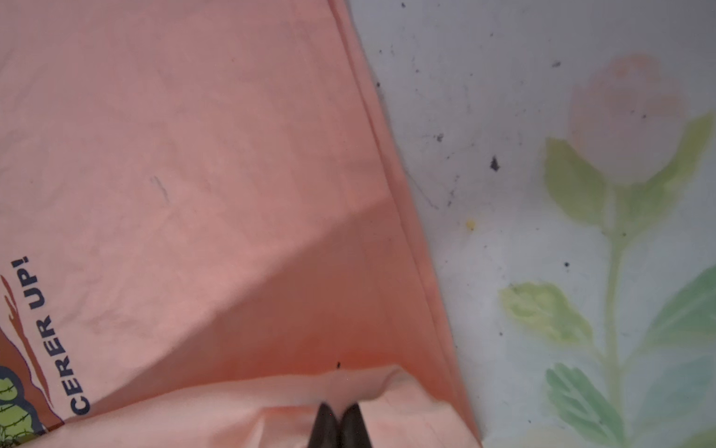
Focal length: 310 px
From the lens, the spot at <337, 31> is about 14.3 cm away.
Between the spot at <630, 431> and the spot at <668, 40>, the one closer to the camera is the spot at <668, 40>.
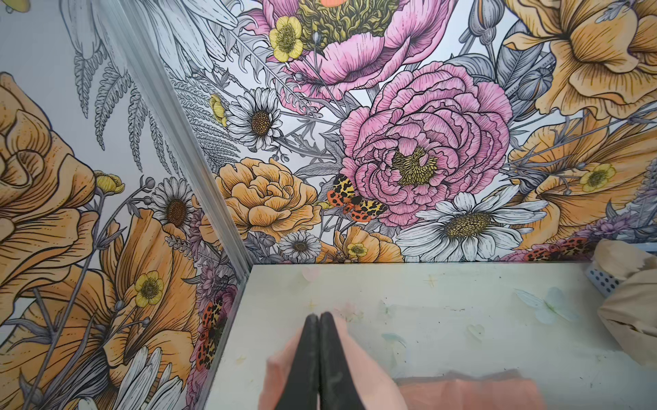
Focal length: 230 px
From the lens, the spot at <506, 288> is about 57.9 cm away.
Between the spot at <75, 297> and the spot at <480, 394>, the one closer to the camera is the spot at <75, 297>.
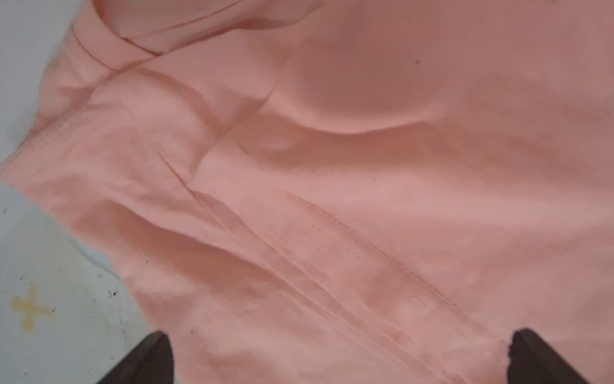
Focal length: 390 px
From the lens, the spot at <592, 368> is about 16.0 cm away.
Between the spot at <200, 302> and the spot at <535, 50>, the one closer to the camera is the spot at <535, 50>.
